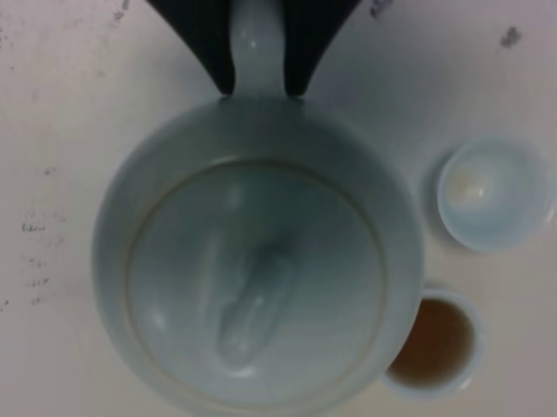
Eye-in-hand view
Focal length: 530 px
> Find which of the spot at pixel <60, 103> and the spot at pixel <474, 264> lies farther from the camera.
The spot at pixel <474, 264>.
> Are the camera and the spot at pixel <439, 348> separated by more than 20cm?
Yes.
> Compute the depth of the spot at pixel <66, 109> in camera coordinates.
26cm.
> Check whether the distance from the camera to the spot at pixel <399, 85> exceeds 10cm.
Yes.
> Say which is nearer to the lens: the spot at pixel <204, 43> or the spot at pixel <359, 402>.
The spot at pixel <204, 43>.
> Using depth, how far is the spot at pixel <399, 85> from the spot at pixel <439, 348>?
13cm.
